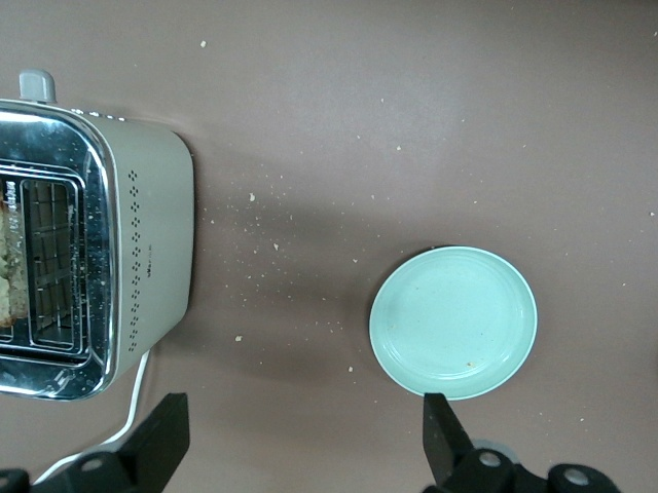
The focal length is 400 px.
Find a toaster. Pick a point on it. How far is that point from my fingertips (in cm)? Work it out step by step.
Where the fingertips would meet: pixel (307, 401), depth ≈ 16.4 cm
Toaster: pixel (93, 247), depth ≈ 30.8 cm
Ahead = object depth - fingertip depth = 30.8 - 16.4 = 14.4 cm
Right of the fingertips ≈ -17.6 cm
Down from the fingertips ≈ -6.5 cm
Total distance = sqrt(ahead^2 + right^2 + down^2) = sqrt(14.4^2 + (-17.6)^2 + (-6.5)^2) = 23.7 cm
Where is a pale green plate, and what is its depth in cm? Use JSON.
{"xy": [453, 320], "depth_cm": 49.5}
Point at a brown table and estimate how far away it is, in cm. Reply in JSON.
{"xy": [411, 122], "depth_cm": 45.0}
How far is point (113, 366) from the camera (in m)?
0.342
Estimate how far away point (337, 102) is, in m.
0.449
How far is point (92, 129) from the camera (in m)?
0.298
